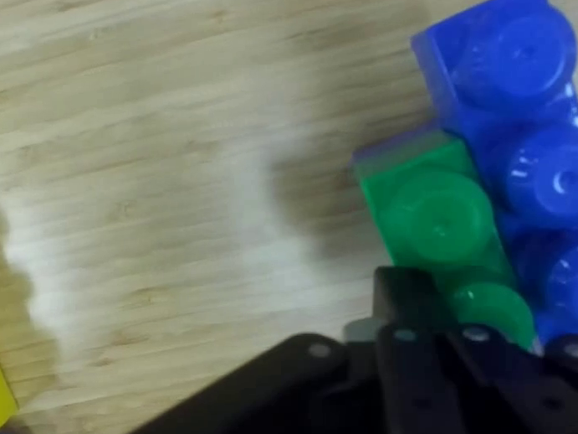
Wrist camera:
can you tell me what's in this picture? a black gripper is next to a green and a blue toy brick on a light wooden surface, with a bit of something yellow at the left edge.
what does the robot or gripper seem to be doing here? it seems to be handling toy building bricks on a wooden surface.
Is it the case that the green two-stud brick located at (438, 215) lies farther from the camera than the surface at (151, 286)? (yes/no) No
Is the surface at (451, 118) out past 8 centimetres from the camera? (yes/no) Yes
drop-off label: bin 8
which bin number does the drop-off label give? bin 8
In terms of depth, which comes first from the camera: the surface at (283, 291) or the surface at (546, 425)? The surface at (546, 425)
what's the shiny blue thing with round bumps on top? a toy building brick
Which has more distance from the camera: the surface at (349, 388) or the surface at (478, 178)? The surface at (478, 178)
